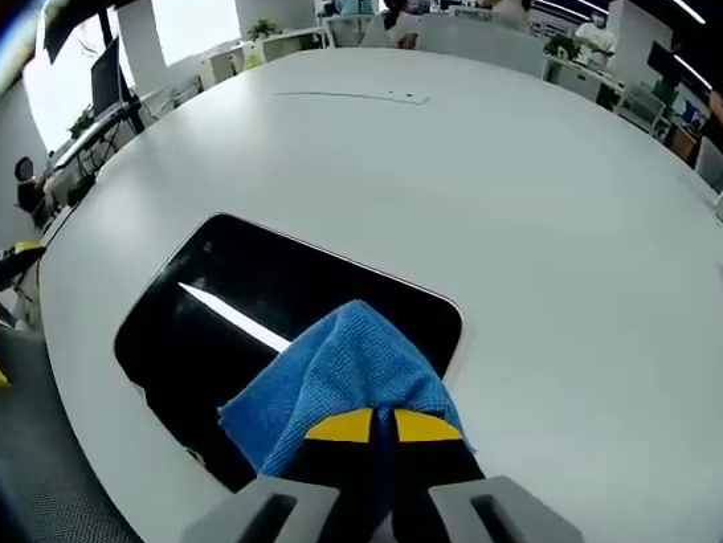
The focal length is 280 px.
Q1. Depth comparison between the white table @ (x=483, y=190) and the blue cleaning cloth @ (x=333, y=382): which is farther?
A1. The more distant is the white table.

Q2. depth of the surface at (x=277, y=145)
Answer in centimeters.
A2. Maybe 30.5 centimeters.

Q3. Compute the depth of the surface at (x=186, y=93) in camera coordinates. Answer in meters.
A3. About 3.387 meters from the camera.

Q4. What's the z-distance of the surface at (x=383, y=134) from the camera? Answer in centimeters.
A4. Estimated at 30.0 centimeters.

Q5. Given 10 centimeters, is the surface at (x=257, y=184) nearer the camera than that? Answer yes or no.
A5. No.

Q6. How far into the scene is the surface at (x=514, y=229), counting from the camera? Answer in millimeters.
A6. 200 millimeters from the camera.

